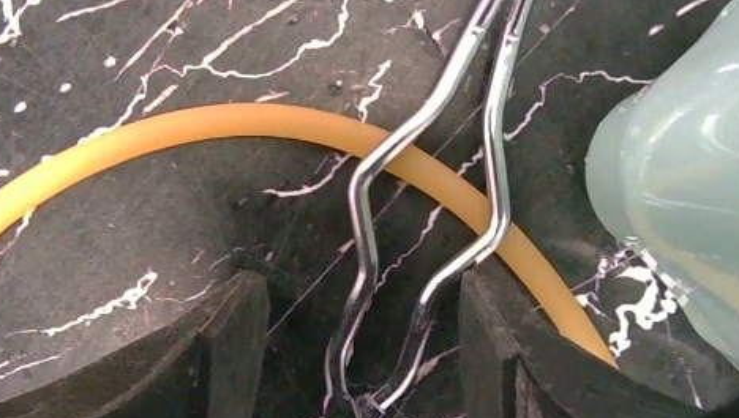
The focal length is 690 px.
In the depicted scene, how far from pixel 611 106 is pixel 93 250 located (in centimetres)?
12.1

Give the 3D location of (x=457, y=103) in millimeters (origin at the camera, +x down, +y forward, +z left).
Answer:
(-24, 154, -20)

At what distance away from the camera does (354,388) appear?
0.16m

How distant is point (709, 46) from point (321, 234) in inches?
3.80

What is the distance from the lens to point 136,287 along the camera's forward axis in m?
0.15

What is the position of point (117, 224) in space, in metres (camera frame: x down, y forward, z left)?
(0.003, 0.152, 0.055)

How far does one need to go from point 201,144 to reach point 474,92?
0.06m

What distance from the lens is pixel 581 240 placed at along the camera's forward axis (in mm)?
156

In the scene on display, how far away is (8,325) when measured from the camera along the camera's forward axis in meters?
0.15

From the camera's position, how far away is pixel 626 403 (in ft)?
0.25

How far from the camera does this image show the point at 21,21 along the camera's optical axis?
0.490 feet

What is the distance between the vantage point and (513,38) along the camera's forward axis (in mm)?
153

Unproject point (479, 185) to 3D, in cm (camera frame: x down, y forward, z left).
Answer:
(-0.5, 15.4, -2.5)

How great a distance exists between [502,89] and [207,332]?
86mm

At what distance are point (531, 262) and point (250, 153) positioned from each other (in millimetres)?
67

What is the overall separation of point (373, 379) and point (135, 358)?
0.234 ft

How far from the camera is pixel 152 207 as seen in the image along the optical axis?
0.500 ft

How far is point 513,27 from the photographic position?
0.502 feet
